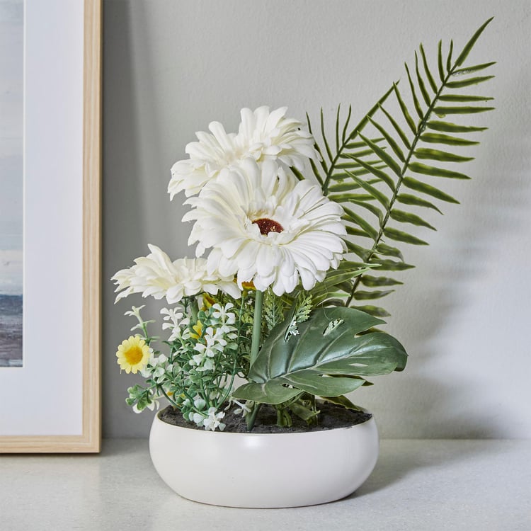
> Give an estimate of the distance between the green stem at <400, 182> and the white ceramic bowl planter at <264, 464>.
260 millimetres
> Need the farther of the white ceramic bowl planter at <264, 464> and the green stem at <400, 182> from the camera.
the green stem
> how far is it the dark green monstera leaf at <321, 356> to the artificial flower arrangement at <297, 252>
79 millimetres
